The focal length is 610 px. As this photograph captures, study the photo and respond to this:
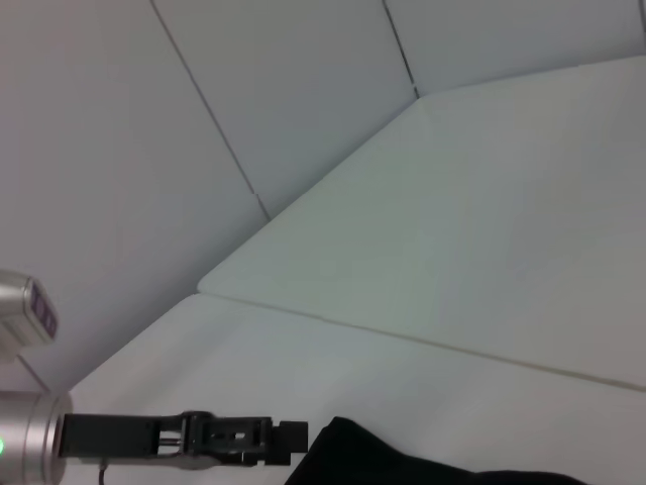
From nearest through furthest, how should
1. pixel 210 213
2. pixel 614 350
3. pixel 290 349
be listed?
pixel 614 350, pixel 290 349, pixel 210 213

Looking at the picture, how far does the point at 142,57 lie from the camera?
2.605 feet

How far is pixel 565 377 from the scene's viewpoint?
0.425 metres

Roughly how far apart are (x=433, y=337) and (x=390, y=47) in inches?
26.16

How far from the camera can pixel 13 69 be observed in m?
0.708

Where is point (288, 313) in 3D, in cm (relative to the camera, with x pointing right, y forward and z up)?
(-4.5, 66.7, -7.5)

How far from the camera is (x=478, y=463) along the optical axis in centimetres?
39.4

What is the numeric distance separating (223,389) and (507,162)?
42.6 centimetres

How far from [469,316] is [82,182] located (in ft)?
1.695

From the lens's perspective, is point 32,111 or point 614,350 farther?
point 32,111

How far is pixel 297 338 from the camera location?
61.3 centimetres

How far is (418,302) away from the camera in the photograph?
0.577 metres

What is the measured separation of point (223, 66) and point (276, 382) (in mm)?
491

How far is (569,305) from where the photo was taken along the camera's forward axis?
48.5 cm

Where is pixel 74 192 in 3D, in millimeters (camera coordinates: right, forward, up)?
(-319, 770, 65)

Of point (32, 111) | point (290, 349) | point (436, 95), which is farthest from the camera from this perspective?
point (436, 95)

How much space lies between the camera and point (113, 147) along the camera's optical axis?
79.0 centimetres

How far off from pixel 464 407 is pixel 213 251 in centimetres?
54.4

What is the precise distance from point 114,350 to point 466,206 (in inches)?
19.80

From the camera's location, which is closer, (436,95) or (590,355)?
(590,355)

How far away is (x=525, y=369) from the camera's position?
44.6 cm

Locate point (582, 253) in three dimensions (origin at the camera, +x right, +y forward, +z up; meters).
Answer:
(0.219, 0.533, -0.007)

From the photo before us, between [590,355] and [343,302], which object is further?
[343,302]
